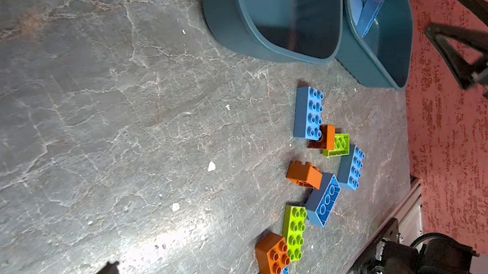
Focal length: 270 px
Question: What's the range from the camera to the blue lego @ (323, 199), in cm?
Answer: 37.0 cm

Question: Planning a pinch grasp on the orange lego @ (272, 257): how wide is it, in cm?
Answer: 4.1 cm

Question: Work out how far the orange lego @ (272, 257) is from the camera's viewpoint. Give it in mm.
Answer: 297 mm

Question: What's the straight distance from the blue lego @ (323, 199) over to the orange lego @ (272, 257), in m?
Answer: 0.112 m

